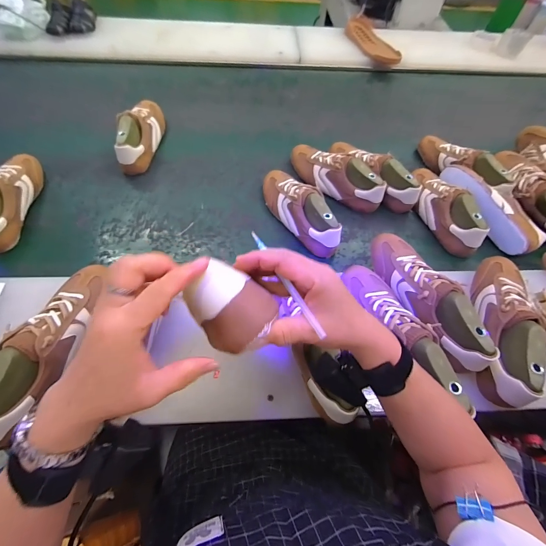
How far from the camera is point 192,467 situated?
501 mm

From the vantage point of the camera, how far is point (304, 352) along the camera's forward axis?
404 millimetres

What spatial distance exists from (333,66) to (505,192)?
73.0 centimetres

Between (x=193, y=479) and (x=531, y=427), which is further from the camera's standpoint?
(x=531, y=427)

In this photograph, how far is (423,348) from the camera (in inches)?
15.38

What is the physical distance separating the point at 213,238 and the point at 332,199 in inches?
12.79

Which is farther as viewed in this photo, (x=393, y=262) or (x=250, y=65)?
(x=250, y=65)

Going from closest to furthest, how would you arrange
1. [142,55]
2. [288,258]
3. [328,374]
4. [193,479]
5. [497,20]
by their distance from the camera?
[288,258] < [328,374] < [193,479] < [142,55] < [497,20]

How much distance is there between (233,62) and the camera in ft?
3.495

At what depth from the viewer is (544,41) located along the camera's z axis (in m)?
1.191

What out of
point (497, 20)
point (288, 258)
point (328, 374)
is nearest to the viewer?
point (288, 258)

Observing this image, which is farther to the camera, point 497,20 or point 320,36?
point 497,20

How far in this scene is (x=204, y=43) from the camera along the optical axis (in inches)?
42.05

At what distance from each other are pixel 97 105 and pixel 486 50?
4.574 feet

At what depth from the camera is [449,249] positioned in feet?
2.167

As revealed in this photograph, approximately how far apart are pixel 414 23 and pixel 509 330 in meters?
1.353

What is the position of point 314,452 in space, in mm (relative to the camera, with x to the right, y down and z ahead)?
(73, 320, 523)

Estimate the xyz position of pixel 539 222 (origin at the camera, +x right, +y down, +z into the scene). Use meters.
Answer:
(0.621, -0.118, 0.685)

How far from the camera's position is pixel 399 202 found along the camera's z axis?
0.720 m

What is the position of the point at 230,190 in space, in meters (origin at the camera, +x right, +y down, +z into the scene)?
(-0.104, -0.201, 0.717)

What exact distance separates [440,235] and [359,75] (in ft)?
2.387

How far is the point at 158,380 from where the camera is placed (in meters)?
0.220

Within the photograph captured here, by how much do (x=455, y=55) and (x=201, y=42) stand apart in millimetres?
955
